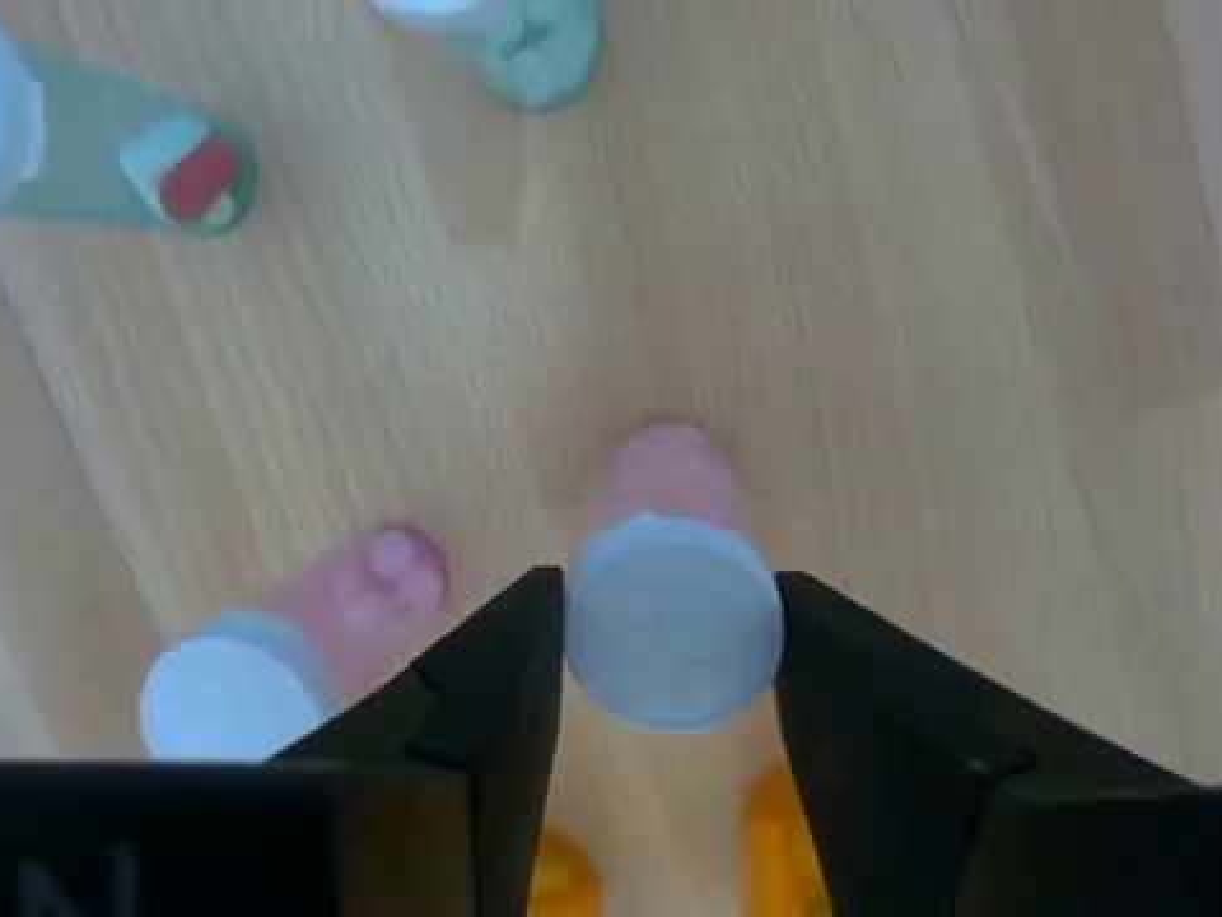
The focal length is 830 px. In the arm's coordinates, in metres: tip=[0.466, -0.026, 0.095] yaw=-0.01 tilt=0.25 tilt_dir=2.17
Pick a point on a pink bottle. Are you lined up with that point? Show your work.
Pink bottle: pixel (663, 620)
Where the gripper would land: (671, 609)
Error right in the picture ~ 0.000 m
Error up in the picture ~ 0.002 m
Picture right, in the arm's axes = (cos(yaw), sin(yaw)) = (cos(-0.01), sin(-0.01)) = (1.000, -0.010)
Picture up, in the arm's axes = (-sin(yaw), cos(yaw)) = (0.010, 1.000)
Move = error right * picture right + error up * picture up = 0.000 * (1.000, -0.010) + 0.002 * (0.010, 1.000) = (0.000, 0.002) m
Goal = tip + move = (0.466, -0.026) + (0.000, 0.002) = (0.466, -0.024) m
Length of the move = sqrt(0.000**2 + 0.002**2) = 0.002 m
Lined up (within 0.02 m)? 0.002 < 0.02, so yes
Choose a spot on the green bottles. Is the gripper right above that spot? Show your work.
Green bottles: pixel (16, 141)
Where the gripper would land: (671, 609)
Error right in the picture ~ -0.085 m
Error up in the picture ~ 0.061 m
Picture right, in the arm's axes = (cos(yaw), sin(yaw)) = (cos(-0.01), sin(-0.01)) = (1.000, -0.010)
Picture up, in the arm's axes = (-sin(yaw), cos(yaw)) = (0.010, 1.000)
Move = error right * picture right + error up * picture up = -0.085 * (1.000, -0.010) + 0.061 * (0.010, 1.000) = (-0.084, 0.062) m
Goal = tip + move = (0.466, -0.026) + (-0.084, 0.062) = (0.382, 0.036) m
Length of the move = sqrt((-0.084)**2 + 0.062**2) = 0.104 m
Lined up (within 0.02 m)? 0.104 >= 0.02, so no
